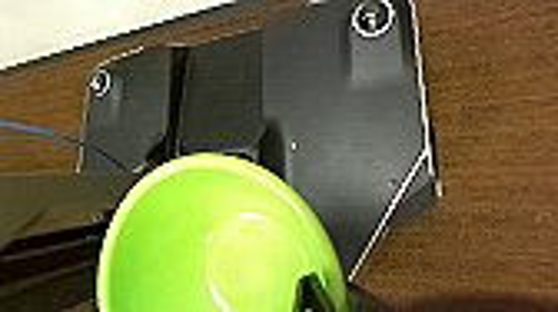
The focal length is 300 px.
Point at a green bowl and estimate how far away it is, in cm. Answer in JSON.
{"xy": [220, 240], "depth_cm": 17.7}
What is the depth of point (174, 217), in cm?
16.6
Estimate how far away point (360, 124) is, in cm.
41.3
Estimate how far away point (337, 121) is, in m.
0.425
